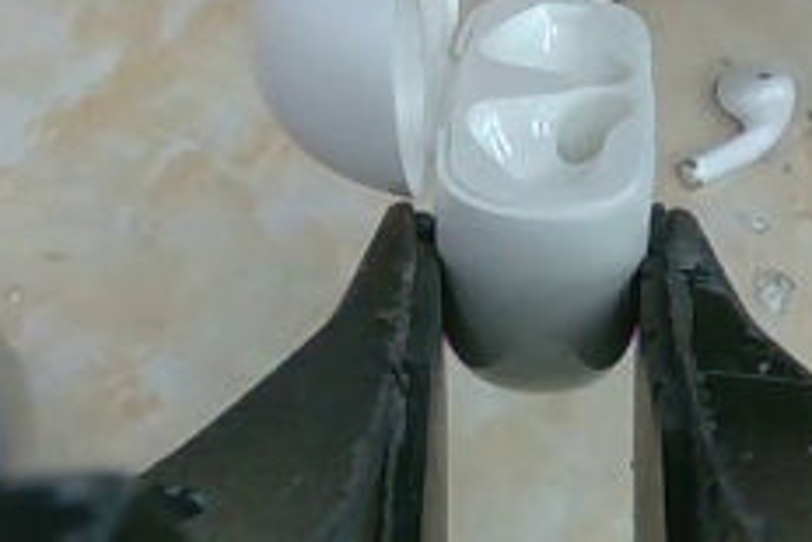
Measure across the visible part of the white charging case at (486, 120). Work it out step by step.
Actual size ≈ 3.0 cm
Edge pixels: (392, 193), (628, 12)
Size in the image = √((628 - 392)² + (193 - 12)²) = 297 px
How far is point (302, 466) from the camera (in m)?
0.082
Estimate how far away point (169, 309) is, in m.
0.240
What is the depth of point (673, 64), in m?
0.297
